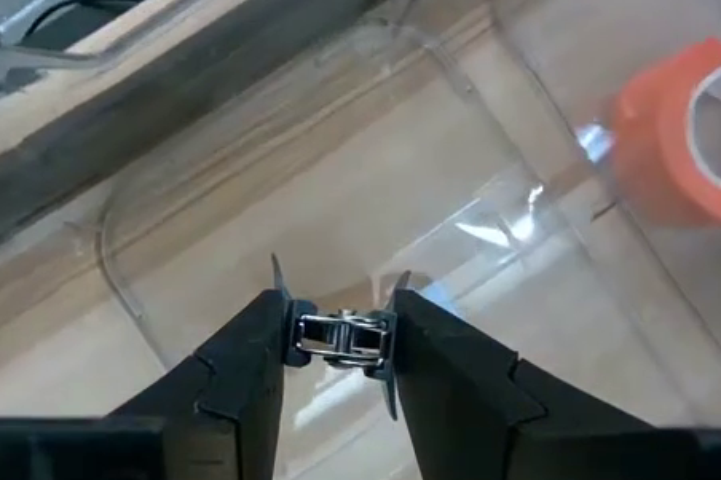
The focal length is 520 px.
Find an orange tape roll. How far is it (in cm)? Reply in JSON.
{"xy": [678, 192], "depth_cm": 16.3}
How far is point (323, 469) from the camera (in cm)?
18.3
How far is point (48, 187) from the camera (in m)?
0.172
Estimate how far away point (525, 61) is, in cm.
18.8
